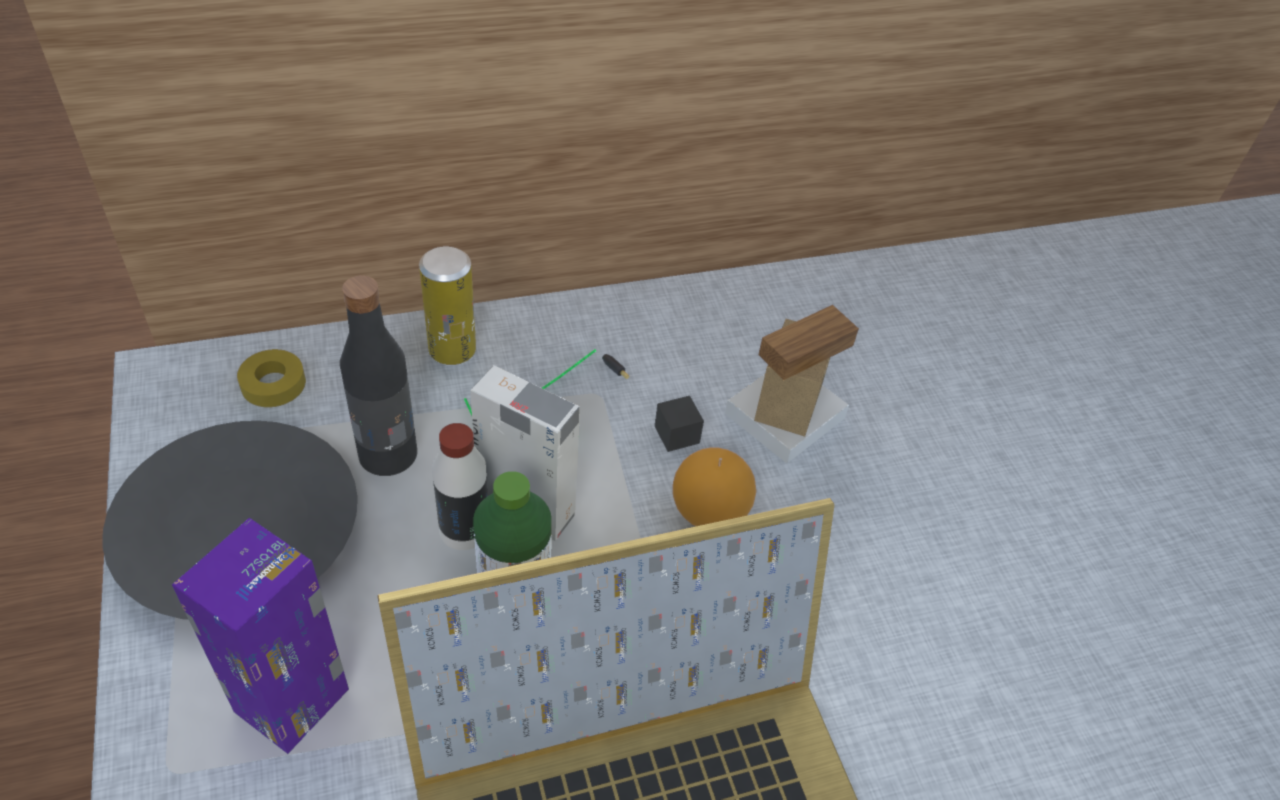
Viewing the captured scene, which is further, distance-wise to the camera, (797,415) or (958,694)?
(797,415)

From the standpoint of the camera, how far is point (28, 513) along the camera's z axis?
1.997m

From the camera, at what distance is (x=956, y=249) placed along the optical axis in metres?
1.379

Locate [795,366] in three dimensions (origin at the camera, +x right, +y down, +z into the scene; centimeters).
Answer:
(15.4, -3.3, 104.6)

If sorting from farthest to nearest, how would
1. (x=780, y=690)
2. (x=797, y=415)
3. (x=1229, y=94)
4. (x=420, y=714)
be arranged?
(x=1229, y=94) > (x=797, y=415) > (x=780, y=690) > (x=420, y=714)

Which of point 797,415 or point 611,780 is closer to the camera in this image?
point 611,780

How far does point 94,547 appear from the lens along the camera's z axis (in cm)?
195.9

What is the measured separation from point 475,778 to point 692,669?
198 millimetres

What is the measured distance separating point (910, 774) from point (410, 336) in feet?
2.285

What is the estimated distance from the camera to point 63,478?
2.055 meters

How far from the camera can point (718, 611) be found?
2.777 ft

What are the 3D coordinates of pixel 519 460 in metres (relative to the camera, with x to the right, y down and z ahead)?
(-0.110, 0.055, 0.970)

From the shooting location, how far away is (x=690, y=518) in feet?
3.358

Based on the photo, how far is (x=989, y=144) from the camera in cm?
158.0

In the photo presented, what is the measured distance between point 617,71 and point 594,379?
0.406 m

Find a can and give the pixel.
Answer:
(448, 305)

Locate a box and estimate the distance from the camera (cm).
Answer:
(265,632), 75.6 cm

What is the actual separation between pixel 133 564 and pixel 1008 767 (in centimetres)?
80.1

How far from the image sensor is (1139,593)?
41.14 inches
